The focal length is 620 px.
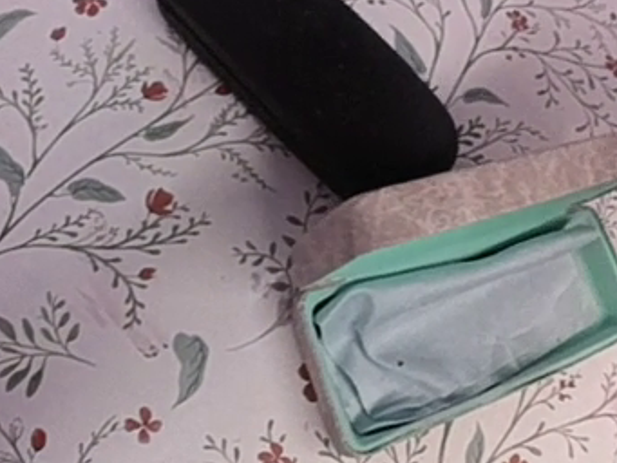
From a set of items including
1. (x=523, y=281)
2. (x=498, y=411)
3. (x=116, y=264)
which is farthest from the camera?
(x=523, y=281)

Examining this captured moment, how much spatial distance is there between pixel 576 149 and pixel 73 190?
19.0cm

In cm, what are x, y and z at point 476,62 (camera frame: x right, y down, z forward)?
(9.2, -9.0, 31.7)

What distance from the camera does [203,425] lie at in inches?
8.47

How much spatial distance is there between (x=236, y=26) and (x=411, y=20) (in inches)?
4.55

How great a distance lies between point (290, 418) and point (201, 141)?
0.119 meters

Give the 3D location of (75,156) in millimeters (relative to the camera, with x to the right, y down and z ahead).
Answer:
(-95, -30, 238)

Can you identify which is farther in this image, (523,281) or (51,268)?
(523,281)

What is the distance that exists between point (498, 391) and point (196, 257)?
0.430 ft

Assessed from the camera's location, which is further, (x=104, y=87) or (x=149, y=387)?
(x=104, y=87)

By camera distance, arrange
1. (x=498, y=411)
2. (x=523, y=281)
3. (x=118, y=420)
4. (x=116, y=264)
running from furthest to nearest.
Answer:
(x=523, y=281) > (x=498, y=411) > (x=116, y=264) > (x=118, y=420)

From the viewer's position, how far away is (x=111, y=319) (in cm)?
22.0

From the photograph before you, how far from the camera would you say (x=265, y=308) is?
0.237m

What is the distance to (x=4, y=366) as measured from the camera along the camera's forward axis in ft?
0.662

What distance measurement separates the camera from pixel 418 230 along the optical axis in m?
0.170

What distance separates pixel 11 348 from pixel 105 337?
1.41 inches

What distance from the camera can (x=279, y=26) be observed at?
244 millimetres

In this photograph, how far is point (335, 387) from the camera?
0.748 feet

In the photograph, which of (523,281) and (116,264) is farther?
(523,281)

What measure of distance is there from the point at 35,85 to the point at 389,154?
15.4 cm

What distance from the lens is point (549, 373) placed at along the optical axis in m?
0.241

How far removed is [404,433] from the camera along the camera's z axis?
217 millimetres

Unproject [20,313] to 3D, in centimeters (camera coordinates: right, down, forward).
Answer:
(-10.6, 3.2, 21.0)
